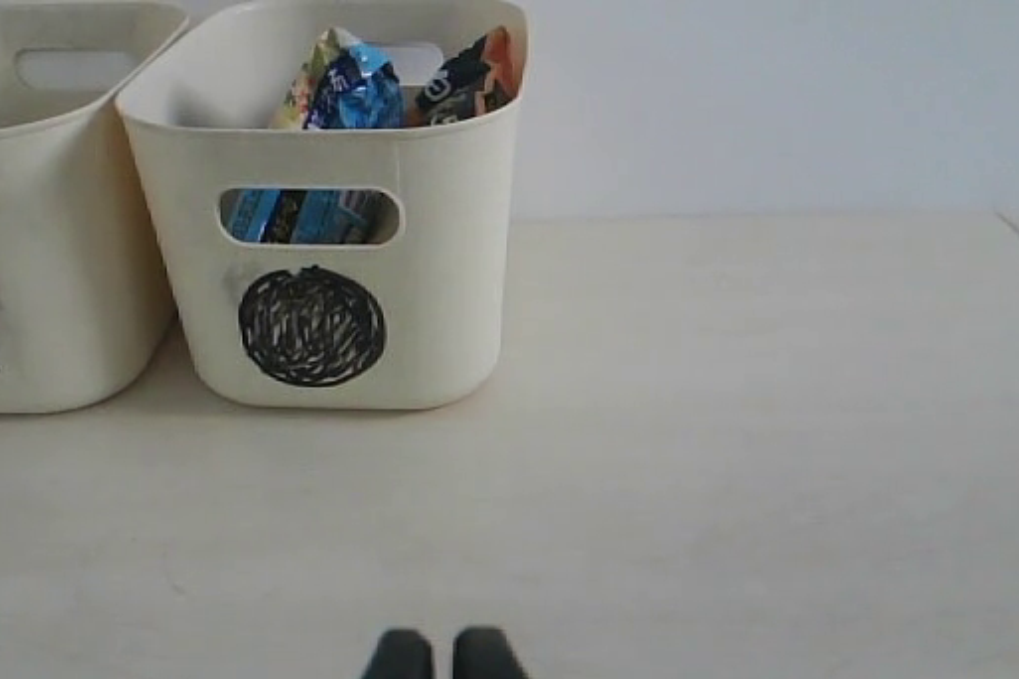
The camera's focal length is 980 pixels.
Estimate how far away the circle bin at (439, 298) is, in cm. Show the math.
Physical size ≈ 15.7 cm
Edge pixels: (149, 205), (509, 205)
Apparent size = 509 - 149 = 360 px
Depth = focal length × physical size / apparent size = 980 × 15.7 / 360 = 42.7 cm
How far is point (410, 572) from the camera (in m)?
0.388
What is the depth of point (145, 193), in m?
0.431
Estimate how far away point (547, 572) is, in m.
0.386
